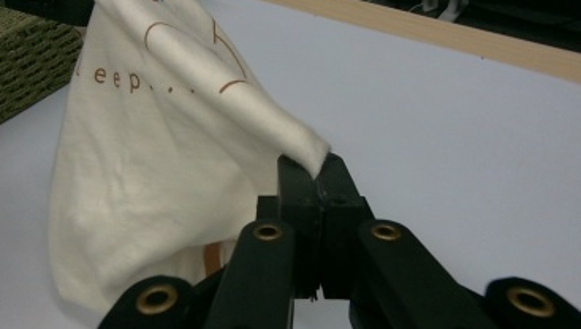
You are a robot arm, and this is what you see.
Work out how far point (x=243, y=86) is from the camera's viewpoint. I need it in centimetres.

Approximately 10.4 centimetres.

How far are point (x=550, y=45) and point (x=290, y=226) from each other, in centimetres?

Around 173.7 centimetres.

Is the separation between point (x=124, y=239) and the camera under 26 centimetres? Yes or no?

Yes.

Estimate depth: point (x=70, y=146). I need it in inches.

It's about 6.5 inches away.

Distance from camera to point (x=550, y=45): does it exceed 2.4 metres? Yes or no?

No.

